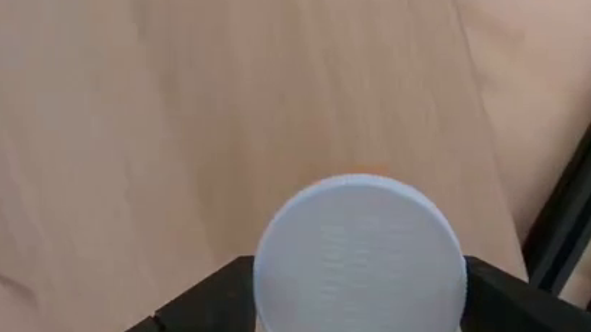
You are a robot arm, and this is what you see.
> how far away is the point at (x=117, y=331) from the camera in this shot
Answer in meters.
Looks like 0.185 m.
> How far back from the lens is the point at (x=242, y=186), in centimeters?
Around 18.7 cm.
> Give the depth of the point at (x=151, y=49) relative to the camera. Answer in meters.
0.183 m from the camera.
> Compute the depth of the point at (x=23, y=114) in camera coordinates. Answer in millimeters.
I'd estimate 179 mm.
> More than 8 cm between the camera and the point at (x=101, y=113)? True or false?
true
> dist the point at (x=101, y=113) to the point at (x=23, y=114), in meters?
About 0.028 m apart.
